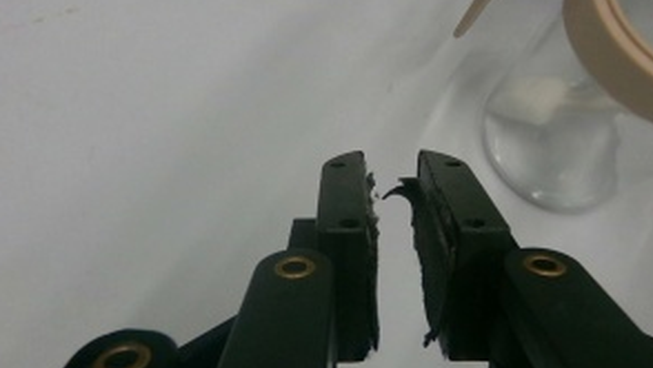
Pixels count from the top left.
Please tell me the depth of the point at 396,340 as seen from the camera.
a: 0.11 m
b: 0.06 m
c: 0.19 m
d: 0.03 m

c

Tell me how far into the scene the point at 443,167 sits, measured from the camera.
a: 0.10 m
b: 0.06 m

a

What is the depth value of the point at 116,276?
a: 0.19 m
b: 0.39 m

a

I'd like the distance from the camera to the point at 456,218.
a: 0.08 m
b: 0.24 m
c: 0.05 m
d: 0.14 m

a

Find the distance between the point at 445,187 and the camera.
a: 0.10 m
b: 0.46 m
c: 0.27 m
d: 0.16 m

a

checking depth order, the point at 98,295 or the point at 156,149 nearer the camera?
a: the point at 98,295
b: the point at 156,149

a

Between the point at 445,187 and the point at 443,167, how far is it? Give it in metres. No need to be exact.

0.01 m

